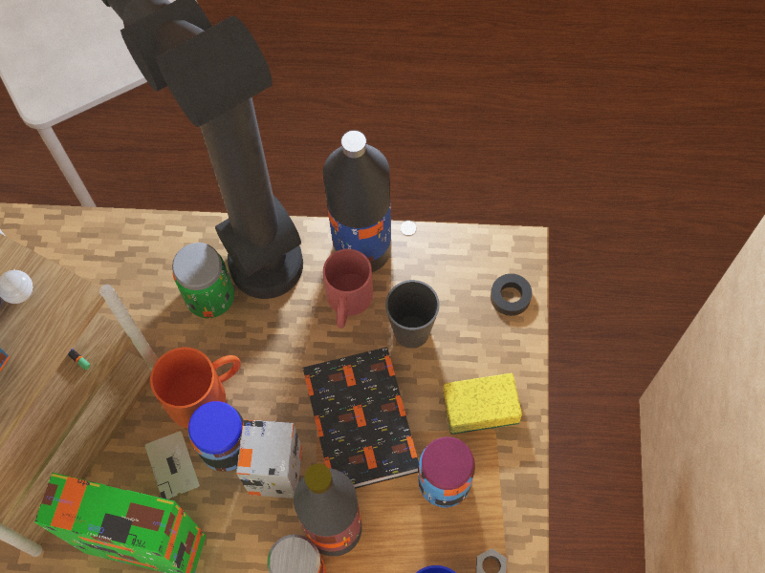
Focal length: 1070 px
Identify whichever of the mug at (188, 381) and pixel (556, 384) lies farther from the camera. pixel (556, 384)
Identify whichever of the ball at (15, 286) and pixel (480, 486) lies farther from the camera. pixel (480, 486)
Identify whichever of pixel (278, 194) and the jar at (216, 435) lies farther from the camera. pixel (278, 194)
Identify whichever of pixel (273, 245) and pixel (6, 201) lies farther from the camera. pixel (6, 201)
